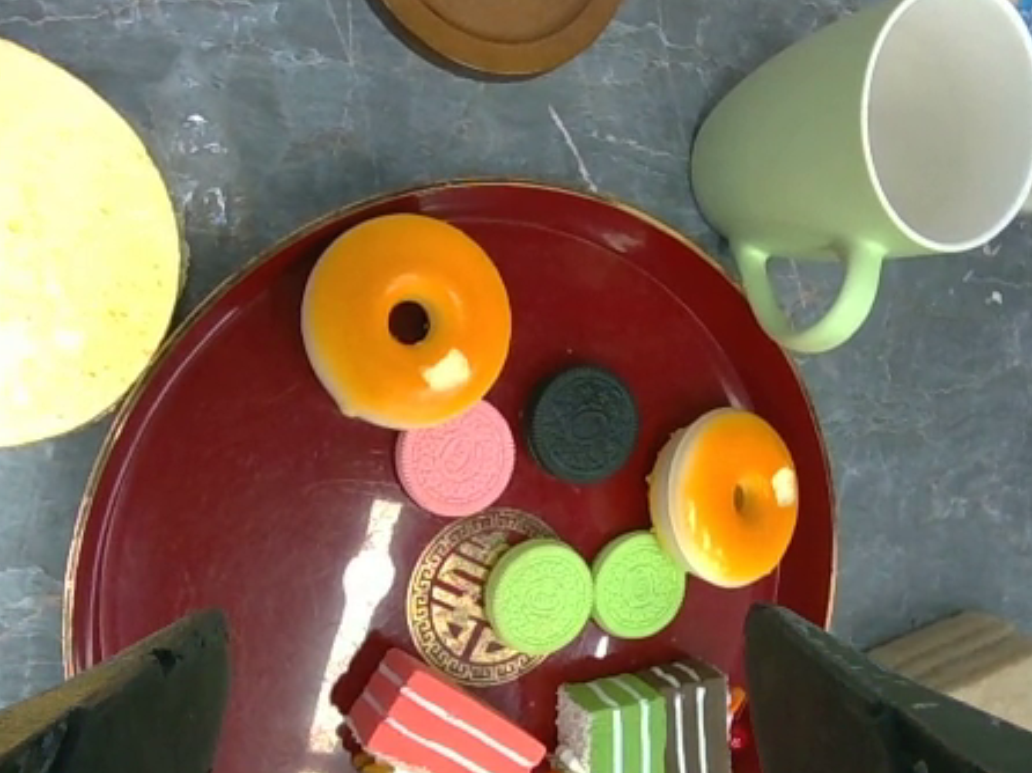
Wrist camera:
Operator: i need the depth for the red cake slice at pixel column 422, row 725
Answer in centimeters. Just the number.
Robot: 31.6
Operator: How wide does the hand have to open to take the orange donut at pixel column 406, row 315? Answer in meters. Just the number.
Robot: 0.067
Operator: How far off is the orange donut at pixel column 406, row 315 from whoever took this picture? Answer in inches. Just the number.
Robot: 11.6
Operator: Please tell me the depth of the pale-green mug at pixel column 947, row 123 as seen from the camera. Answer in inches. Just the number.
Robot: 12.5
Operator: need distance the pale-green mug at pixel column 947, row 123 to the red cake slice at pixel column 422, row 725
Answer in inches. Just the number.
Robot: 11.0
